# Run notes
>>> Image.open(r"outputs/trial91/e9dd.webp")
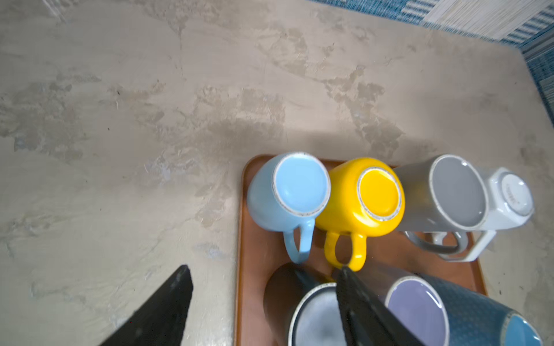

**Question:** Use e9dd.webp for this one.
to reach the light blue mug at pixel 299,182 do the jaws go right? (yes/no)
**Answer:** yes

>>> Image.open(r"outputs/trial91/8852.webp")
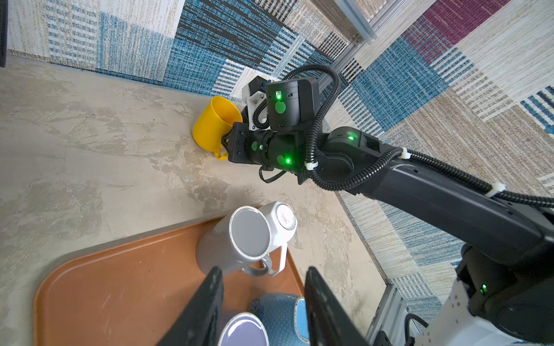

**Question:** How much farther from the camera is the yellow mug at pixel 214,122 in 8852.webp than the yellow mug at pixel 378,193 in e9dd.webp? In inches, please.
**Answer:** 8.5 inches

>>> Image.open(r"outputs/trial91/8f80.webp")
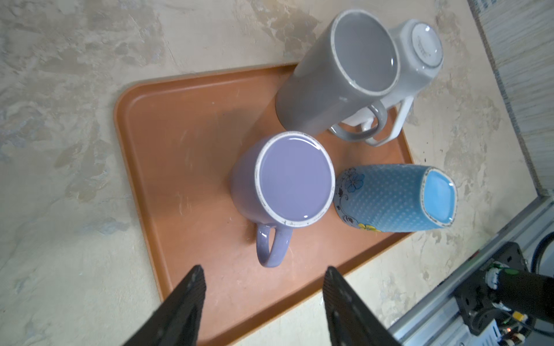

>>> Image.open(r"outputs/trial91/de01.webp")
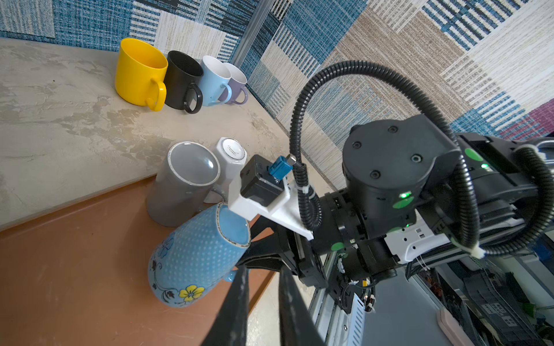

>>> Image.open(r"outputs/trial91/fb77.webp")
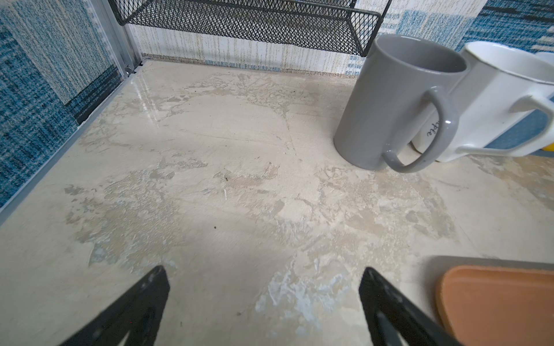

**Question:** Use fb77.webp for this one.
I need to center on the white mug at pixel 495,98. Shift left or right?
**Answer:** right

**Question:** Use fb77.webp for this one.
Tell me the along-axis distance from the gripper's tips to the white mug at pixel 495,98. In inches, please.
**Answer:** 4.9 inches

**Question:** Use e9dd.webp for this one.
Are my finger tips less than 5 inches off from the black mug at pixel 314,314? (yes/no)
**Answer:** yes

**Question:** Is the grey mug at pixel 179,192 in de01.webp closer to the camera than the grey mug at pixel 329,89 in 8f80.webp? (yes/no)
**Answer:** no

